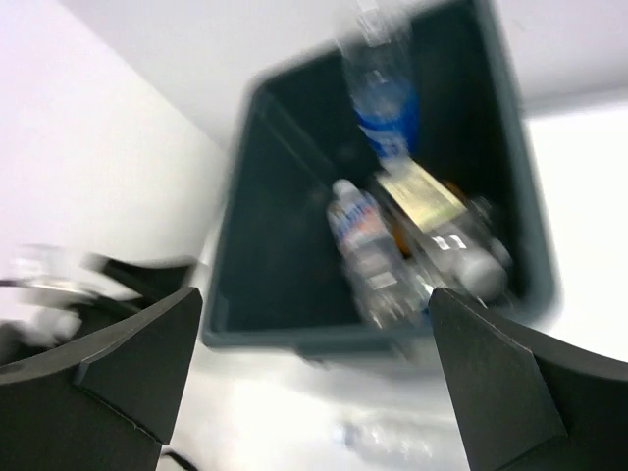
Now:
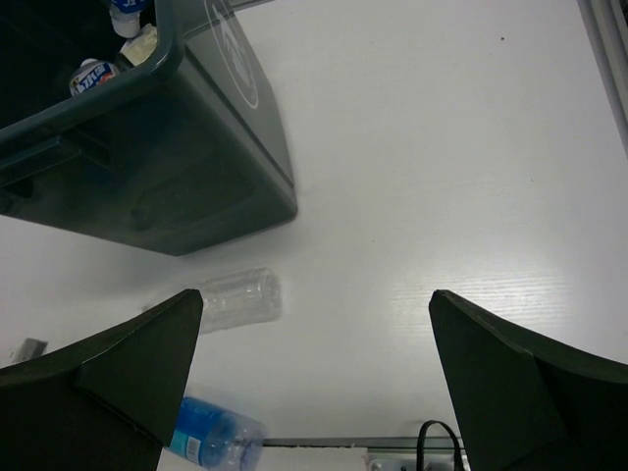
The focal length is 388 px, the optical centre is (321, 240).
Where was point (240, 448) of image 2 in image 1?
out of view
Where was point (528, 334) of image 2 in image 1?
on the gripper
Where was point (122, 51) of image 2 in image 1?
[381, 186]
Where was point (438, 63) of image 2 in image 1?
out of view
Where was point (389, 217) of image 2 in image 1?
out of view
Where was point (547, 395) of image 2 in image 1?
on the gripper
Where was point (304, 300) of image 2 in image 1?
out of view
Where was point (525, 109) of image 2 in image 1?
out of view
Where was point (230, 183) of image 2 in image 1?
hidden
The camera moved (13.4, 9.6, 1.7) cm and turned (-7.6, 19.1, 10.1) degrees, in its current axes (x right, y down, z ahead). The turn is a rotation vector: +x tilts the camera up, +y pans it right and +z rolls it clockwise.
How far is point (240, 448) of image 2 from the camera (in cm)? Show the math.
Match in image 1: out of view, so can't triangulate
Depth ≈ 47.6 cm
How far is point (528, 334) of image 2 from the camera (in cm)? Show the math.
Match in image 1: it moves with the camera, so can't triangulate
Depth ≈ 9.7 cm
